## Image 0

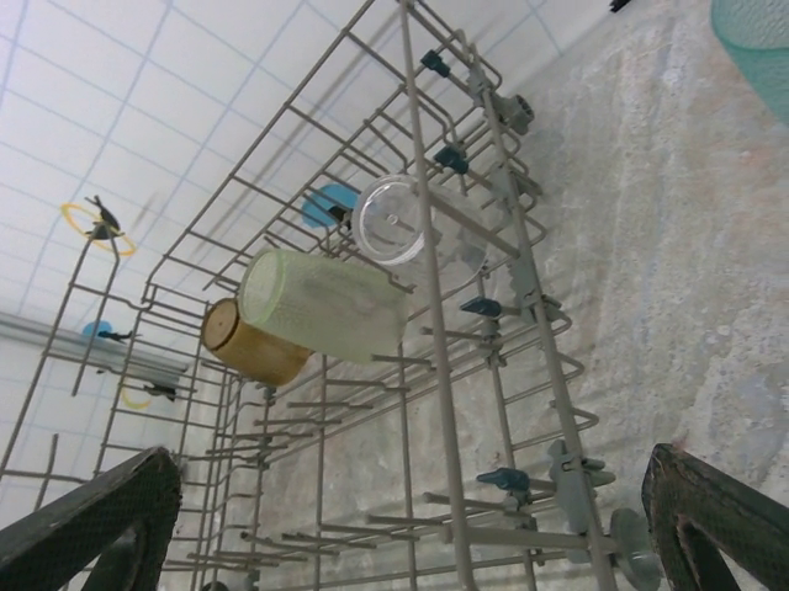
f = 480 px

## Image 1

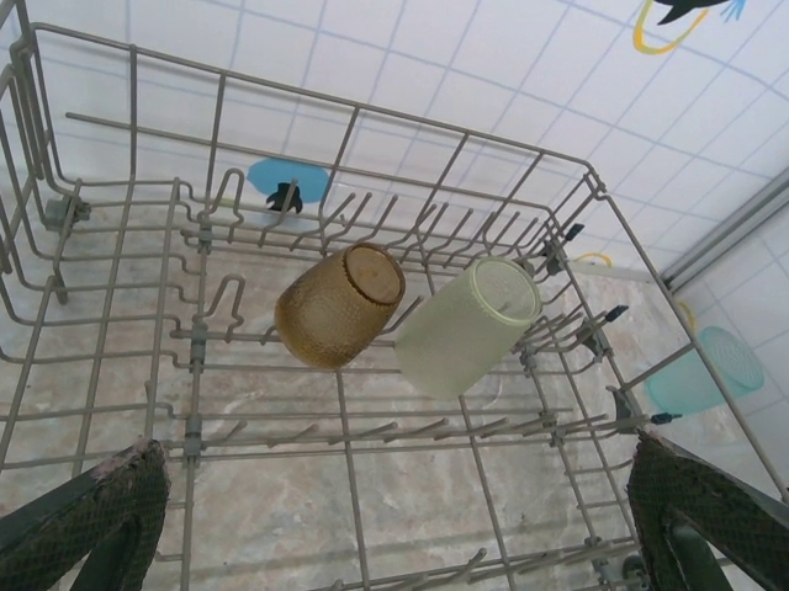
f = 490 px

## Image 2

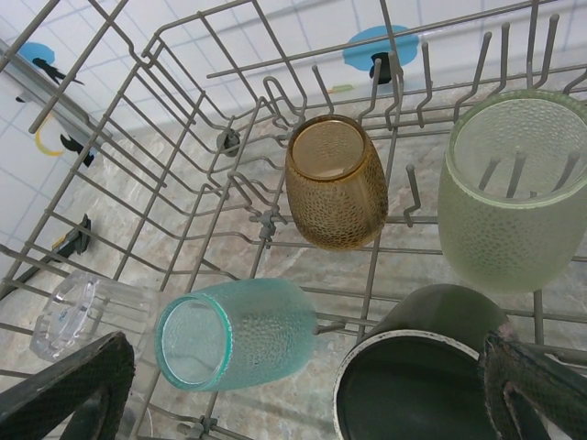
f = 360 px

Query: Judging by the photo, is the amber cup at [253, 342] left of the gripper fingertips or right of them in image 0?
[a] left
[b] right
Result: a
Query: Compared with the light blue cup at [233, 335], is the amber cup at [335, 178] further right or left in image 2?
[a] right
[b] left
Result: a
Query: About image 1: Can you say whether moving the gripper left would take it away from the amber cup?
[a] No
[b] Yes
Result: a
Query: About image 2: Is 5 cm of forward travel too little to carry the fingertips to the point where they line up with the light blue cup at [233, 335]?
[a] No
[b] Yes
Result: b
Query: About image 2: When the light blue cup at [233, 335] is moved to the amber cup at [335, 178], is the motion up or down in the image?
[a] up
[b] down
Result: a
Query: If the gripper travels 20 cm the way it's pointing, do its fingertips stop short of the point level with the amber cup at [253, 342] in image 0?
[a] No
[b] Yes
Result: b
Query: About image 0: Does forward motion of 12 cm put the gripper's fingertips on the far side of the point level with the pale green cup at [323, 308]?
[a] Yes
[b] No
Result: b
